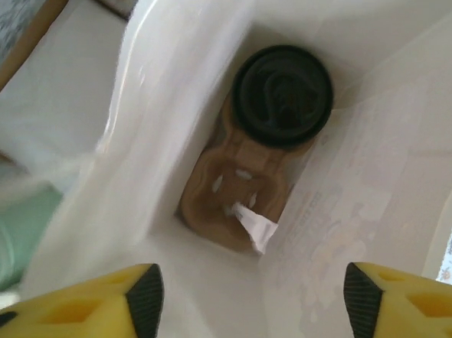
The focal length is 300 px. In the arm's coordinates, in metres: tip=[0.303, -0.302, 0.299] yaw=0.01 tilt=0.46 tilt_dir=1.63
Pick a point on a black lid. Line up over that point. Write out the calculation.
Black lid: at (283, 94)
Going straight down, the gripper lands at: (257, 199)
Gap right in the picture ≈ 0.025 m
Gap up in the picture ≈ 0.097 m
Picture right, in the arm's axes = (cos(yaw), sin(yaw)) = (cos(0.01), sin(0.01)) = (1.000, 0.010)
Picture up, in the arm's axes = (-sin(yaw), cos(yaw)) = (-0.010, 1.000)
Move = gap right * picture right + gap up * picture up = 0.025 * (1.000, 0.010) + 0.097 * (-0.010, 1.000) = (0.024, 0.097) m
New position = tip + move = (0.303, -0.302) + (0.024, 0.097) = (0.327, -0.205) m
Length of the move = sqrt(0.024^2 + 0.097^2) = 0.100 m
Lined up to begin with (within 0.02 m)? 0.100 >= 0.02, so no
